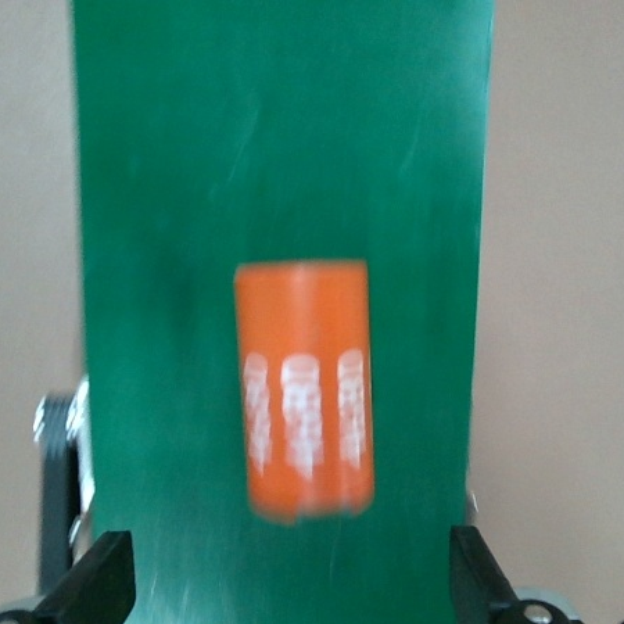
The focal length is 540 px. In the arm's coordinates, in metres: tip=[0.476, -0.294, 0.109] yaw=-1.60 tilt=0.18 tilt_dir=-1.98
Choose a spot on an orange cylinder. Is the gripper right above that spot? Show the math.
Orange cylinder: pixel (304, 408)
Where the gripper would land: (288, 509)
Error right in the image ≈ 0.006 m
Error up in the image ≈ 0.037 m
Image right, in the arm's axes = (cos(yaw), sin(yaw)) = (cos(-1.60), sin(-1.60)) = (-0.029, -1.000)
Image up, in the arm's axes = (-sin(yaw), cos(yaw)) = (1.000, -0.029)
Move = error right · image right + error up · image up = 0.006 · (-0.029, -1.000) + 0.037 · (1.000, -0.029) = (0.037, -0.007) m
Target = tip + move = (0.476, -0.294) + (0.037, -0.007) = (0.513, -0.301) m
Distance to move = √(0.037² + (-0.007)²) = 0.038 m
Lined up (within 0.02 m)? 0.038 ≥ 0.02, so no
